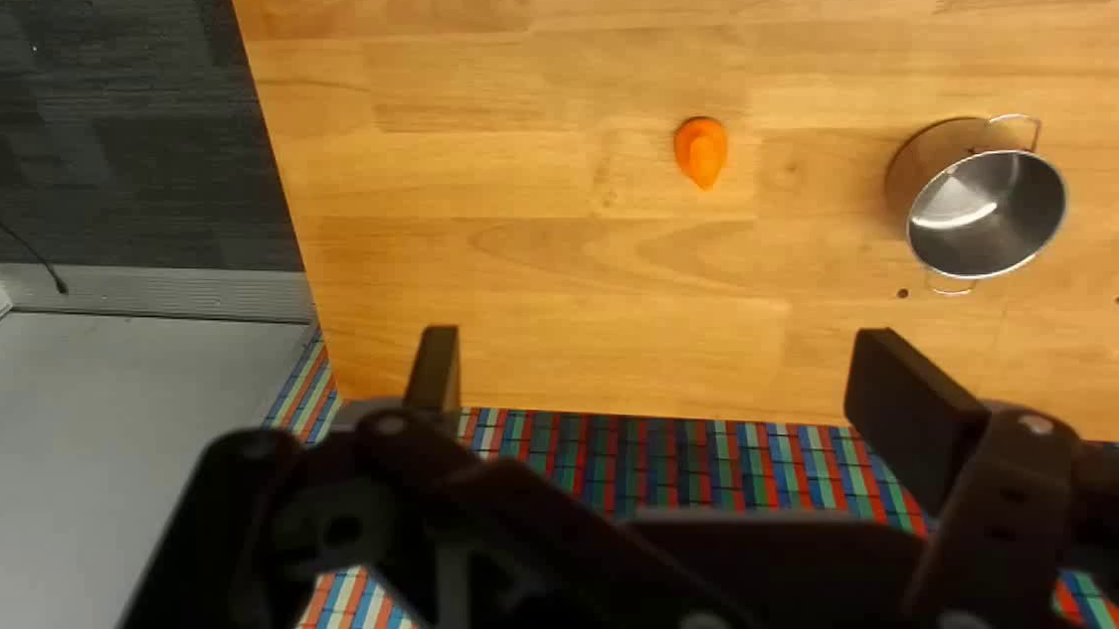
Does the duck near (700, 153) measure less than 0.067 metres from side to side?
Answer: yes
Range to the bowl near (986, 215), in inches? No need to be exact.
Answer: 21 inches, roughly.
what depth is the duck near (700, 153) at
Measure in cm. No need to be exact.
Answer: Approximately 52 centimetres.
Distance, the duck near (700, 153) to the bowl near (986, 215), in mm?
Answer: Close to 219 millimetres.
